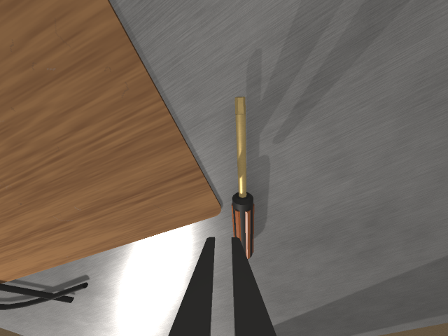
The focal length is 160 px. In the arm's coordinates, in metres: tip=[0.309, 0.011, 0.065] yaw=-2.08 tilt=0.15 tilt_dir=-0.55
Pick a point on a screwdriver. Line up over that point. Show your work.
Screwdriver: pixel (242, 198)
Spot straight below the gripper: (223, 207)
Error right in the picture ≈ 0.015 m
Error up in the picture ≈ 0.022 m
Picture right, in the arm's axes = (cos(yaw), sin(yaw)) = (cos(-2.08), sin(-2.08)) = (-0.487, -0.873)
Picture up, in the arm's axes = (-sin(yaw), cos(yaw)) = (0.873, -0.487)
Move = error right × picture right + error up × picture up = 0.015 × (-0.487, -0.873) + 0.022 × (0.873, -0.487) = (0.012, -0.024) m
Goal = tip + move = (0.309, 0.011) + (0.012, -0.024) = (0.321, -0.013) m
Distance to move = √(0.012² + (-0.024)²) = 0.027 m
Already lined up (within 0.02 m)? 0.027 ≥ 0.02, so no
